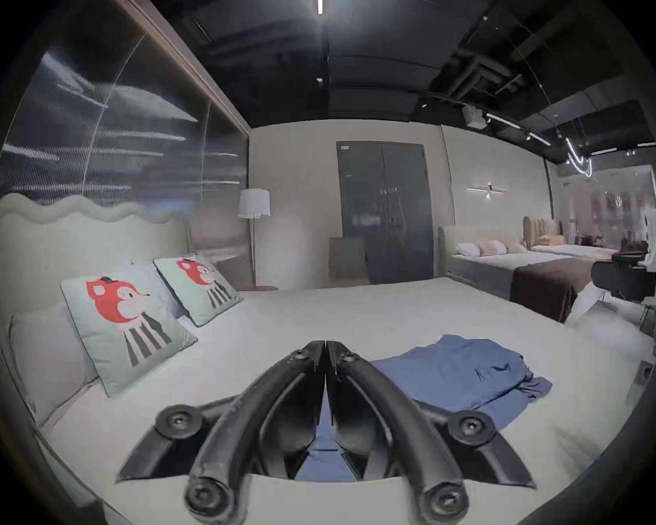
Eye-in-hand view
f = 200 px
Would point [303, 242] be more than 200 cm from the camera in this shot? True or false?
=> True.
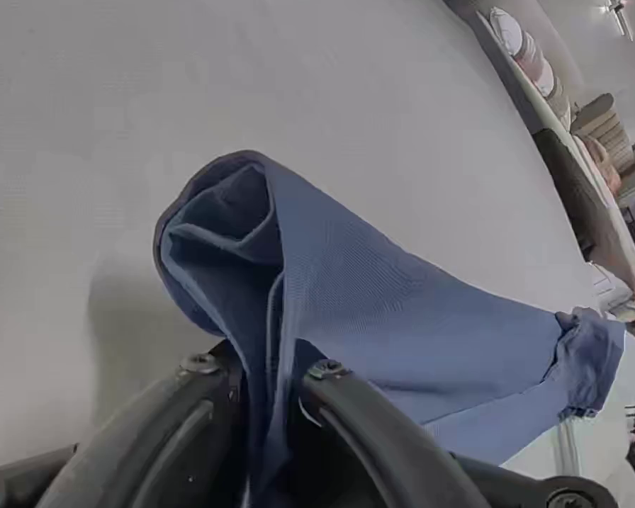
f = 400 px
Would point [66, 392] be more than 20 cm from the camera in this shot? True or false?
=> False.
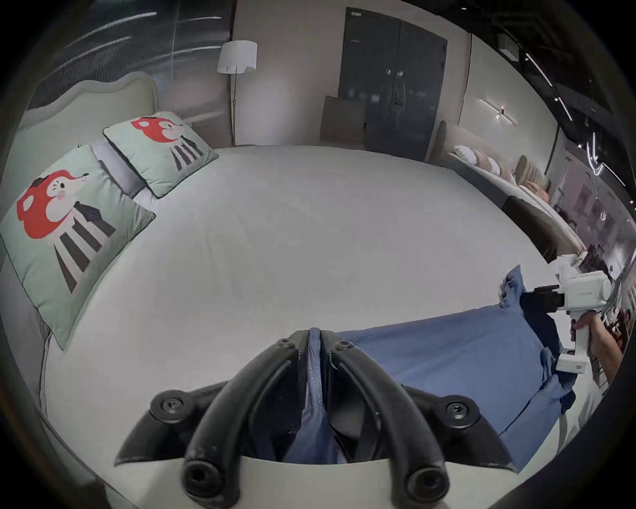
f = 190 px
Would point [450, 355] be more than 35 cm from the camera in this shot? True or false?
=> False.
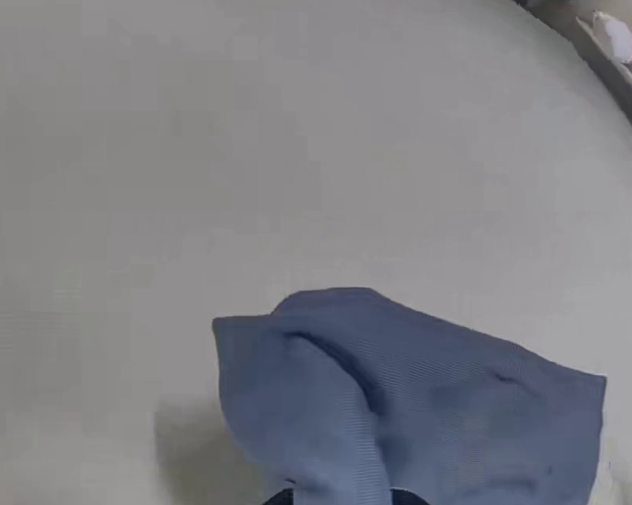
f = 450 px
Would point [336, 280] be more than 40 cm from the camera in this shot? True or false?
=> False.
